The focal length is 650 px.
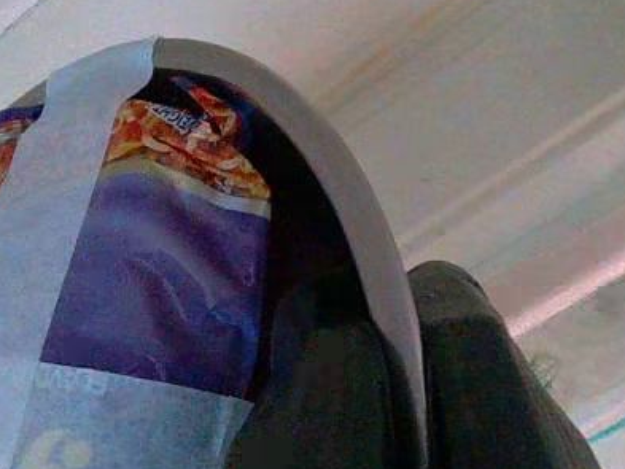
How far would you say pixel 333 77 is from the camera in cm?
38.2

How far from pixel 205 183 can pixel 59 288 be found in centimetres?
3.0

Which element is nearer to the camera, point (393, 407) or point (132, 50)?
point (393, 407)

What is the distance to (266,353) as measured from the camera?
106mm

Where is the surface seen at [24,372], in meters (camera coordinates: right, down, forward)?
(-0.043, 0.021, 0.098)

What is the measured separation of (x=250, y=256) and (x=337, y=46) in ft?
0.904

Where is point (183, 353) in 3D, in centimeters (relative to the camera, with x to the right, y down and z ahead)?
(-2.0, 1.9, 10.2)

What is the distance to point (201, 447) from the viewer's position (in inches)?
3.84

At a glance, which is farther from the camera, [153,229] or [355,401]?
[153,229]

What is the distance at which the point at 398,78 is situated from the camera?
39.1 cm

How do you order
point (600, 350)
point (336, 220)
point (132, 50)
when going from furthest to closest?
point (600, 350), point (132, 50), point (336, 220)

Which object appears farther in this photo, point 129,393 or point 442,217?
point 442,217

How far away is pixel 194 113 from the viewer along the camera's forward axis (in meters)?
0.119

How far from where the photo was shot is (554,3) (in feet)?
1.168

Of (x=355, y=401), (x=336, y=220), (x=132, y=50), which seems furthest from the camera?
(x=132, y=50)

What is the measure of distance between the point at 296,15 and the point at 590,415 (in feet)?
0.795

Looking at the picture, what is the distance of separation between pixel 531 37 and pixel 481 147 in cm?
6.8

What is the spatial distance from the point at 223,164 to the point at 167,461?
0.051 m

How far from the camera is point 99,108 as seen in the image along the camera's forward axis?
12.2 cm

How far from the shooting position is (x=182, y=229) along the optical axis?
0.110 metres

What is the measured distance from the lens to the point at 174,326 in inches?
4.04

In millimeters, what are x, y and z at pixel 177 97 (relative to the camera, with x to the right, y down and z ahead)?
(-25, -25, 120)
